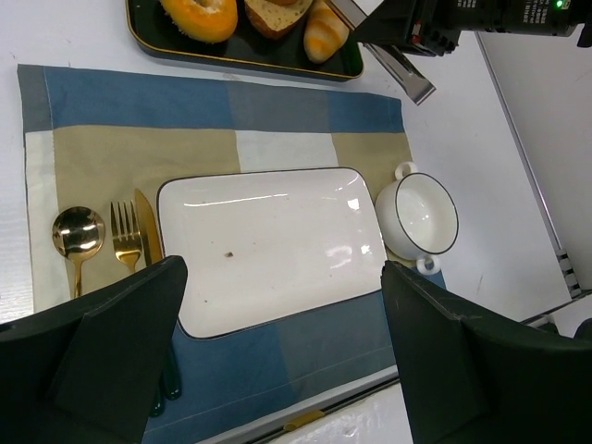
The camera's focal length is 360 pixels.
- Distance, the bowl at pixel [421, 216] to point [171, 360]?
A: 28 inches
B: 14 inches
- B: 14 inches
- Nearer to camera: the bowl at pixel [421, 216], or the plate at pixel [277, 246]?
A: the plate
B: the bowl
- A: the plate
- Tell me the distance from the camera to the placemat at pixel [129, 103].
A: 14 inches
B: 10 inches
- A: 14 inches
- Looking at this photo, what's the depth of point [280, 123]?
A: 18 inches
B: 10 inches
- A: 18 inches
- Give the depth of point [171, 360] relative to the camera.
A: 13 inches
B: 6 inches
C: 3 inches
D: 1 inch
- A: 13 inches
- What's the range from the camera to point [68, 228]?
A: 8 inches
B: 12 inches
C: 5 inches
- B: 12 inches
- Does point [562, 125] appear deeper in the image than point [480, 283]?
A: No
B: Yes
- B: Yes
